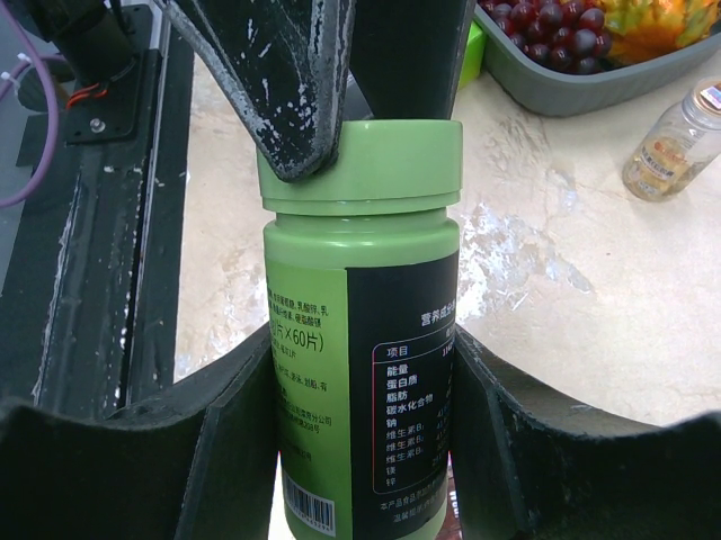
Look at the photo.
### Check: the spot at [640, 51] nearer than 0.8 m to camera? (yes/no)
yes

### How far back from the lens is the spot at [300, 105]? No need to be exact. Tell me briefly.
0.08 m or so.

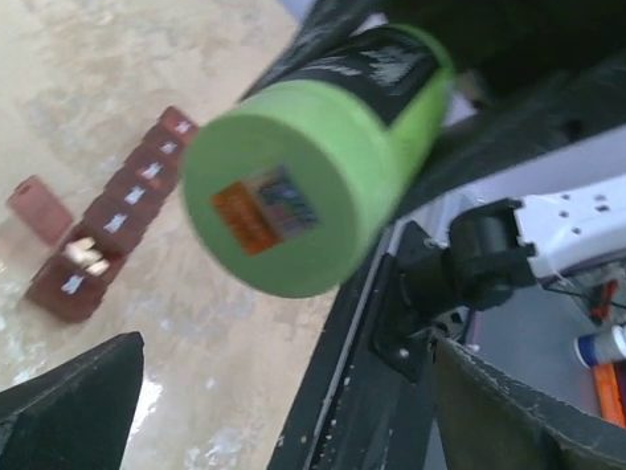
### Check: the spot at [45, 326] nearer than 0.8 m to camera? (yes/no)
yes

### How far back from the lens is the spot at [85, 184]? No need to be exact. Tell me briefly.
0.37 m or so.

